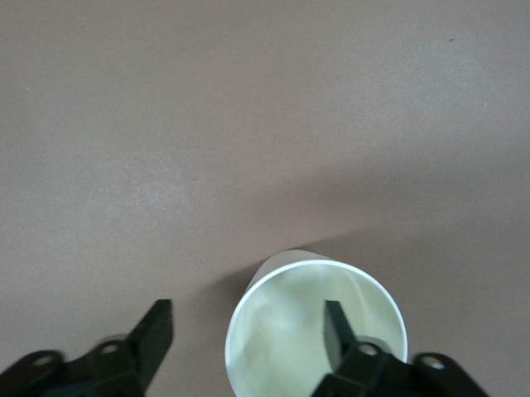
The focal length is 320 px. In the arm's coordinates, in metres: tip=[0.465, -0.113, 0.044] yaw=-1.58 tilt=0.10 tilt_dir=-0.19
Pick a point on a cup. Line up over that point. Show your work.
Cup: pixel (286, 339)
Spot straight below the gripper: (247, 323)
Offset right in the image: about 0.022 m
Offset up in the image: about -0.026 m
Image right, in the arm's axes = (cos(yaw), sin(yaw)) = (cos(-1.58), sin(-1.58)) = (-0.009, -1.000)
Image up, in the arm's axes = (-sin(yaw), cos(yaw)) = (1.000, -0.009)
Move = offset right * image right + offset up * image up = 0.022 * (-0.009, -1.000) + (-0.026) * (1.000, -0.009) = (-0.026, -0.022) m
Goal = tip + move = (0.465, -0.113) + (-0.026, -0.022) = (0.439, -0.135) m
Distance to move = sqrt((-0.026)^2 + (-0.022)^2) = 0.034 m
Lined up to begin with (within 0.02 m)? 0.034 >= 0.02, so no
